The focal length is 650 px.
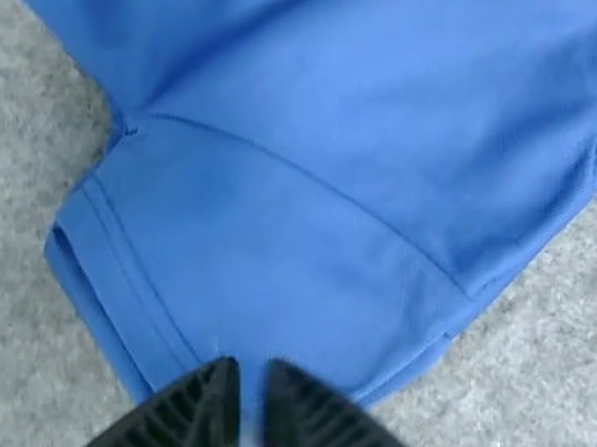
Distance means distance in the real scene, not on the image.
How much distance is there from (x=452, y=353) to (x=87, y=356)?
0.129m

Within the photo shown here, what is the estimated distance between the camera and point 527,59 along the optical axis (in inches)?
8.47

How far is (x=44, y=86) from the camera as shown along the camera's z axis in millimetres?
248

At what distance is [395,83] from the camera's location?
0.210 meters

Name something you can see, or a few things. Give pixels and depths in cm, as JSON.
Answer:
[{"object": "shirt", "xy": [352, 147], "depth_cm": 20.5}]

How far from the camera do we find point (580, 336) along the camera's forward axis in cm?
23.4

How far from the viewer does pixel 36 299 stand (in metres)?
0.230

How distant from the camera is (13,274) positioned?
23.1cm

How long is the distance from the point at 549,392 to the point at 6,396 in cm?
19.0

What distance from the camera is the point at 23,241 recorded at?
9.22 inches

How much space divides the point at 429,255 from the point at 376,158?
0.037 metres

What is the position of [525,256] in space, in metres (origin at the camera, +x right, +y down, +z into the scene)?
(0.076, 0.011, 0.218)

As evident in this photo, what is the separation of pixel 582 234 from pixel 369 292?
91 millimetres

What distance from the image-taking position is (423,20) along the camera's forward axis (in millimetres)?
214

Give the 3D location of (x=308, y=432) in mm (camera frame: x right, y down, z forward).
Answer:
(2, 34, 106)
